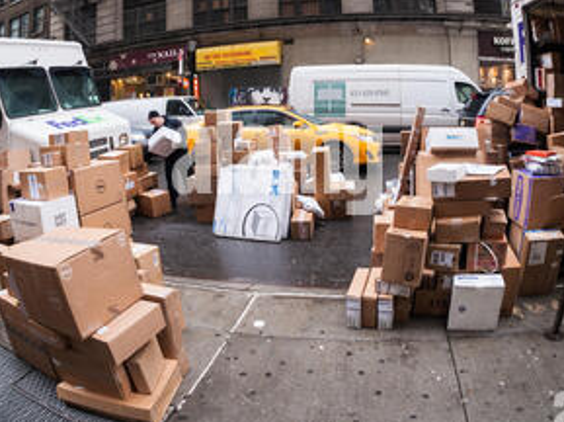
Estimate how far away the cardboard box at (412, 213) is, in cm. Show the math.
Edge pixels: (393, 213), (432, 213)
Real size ≈ 32.6 cm
Size in pixels = 432 - 393 = 39 px
Focal length ≈ 370 px
Distance = focal length * real size / size in pixels = 370 * 32.6 / 39 = 309.3 cm
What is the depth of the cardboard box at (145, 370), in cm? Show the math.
Edge pixels: (131, 387), (165, 357)
Real size ≈ 28.2 cm
Size in pixels = sqrt((165 - 131)^2 + (387 - 357)^2) = 45 px
Distance = focal length * real size / size in pixels = 370 * 28.2 / 45 = 231.9 cm
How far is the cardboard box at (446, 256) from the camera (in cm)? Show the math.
Edge pixels: (427, 257), (460, 257)
Real size ≈ 28.2 cm
Size in pixels = 460 - 427 = 33 px
Distance = focal length * real size / size in pixels = 370 * 28.2 / 33 = 316.2 cm
